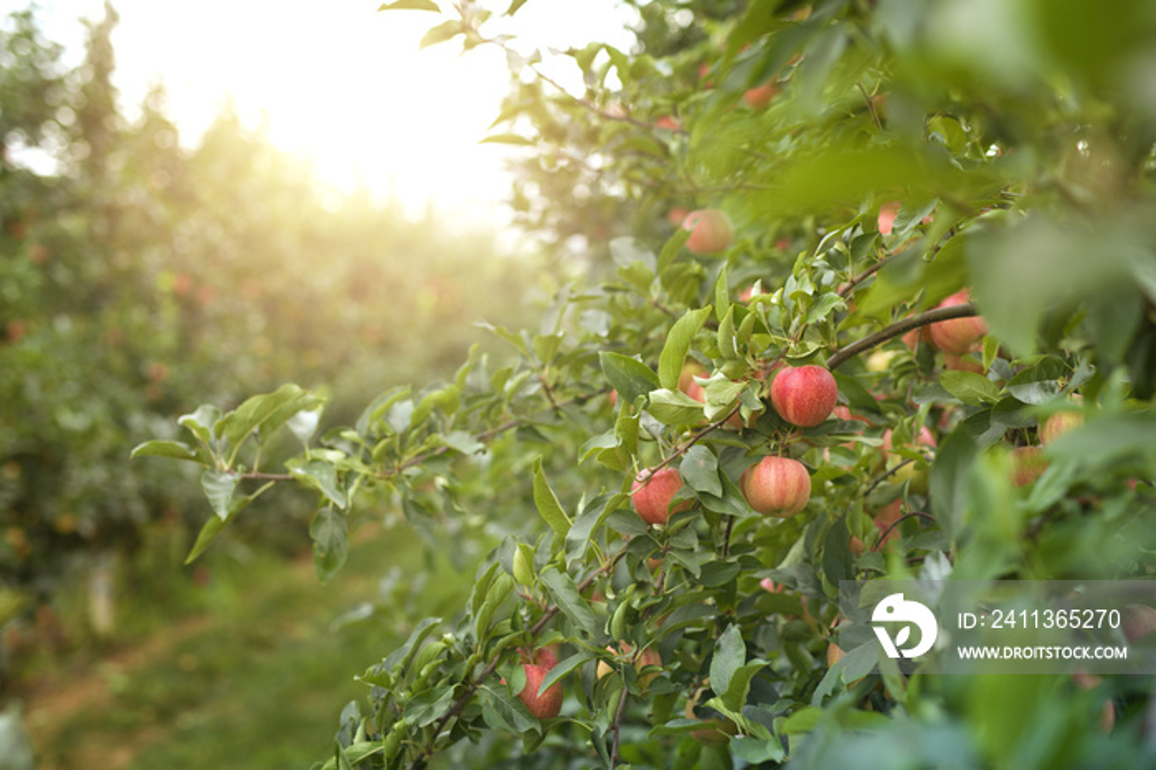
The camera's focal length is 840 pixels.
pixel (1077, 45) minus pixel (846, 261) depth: -56 centimetres
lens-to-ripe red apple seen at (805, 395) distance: 91 centimetres
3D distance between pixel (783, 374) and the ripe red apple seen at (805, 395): 3 centimetres
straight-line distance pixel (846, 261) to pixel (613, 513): 41 centimetres
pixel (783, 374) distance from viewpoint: 92 centimetres
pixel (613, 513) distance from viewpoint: 100 centimetres
